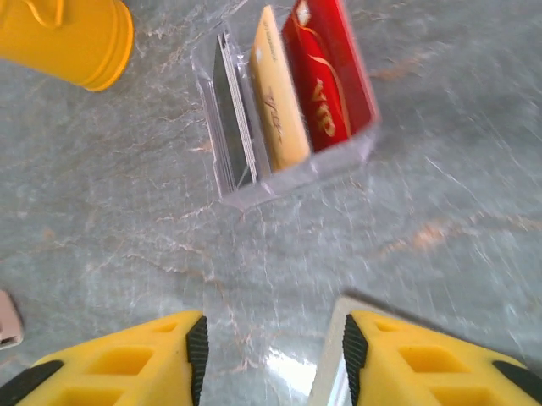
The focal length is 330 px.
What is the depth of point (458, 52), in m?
0.18
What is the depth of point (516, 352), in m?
0.17
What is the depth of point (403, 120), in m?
0.19
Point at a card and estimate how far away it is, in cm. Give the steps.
Pixel: (283, 124)
Opposite edges: (260, 22), (292, 165)
Apparent span = √((292 - 260)² + (165 - 22)²) = 147 px
Real span ≈ 8.2 cm
Depth = focal length · real span / apparent span = 330 · 8.2 / 147 = 18.4 cm
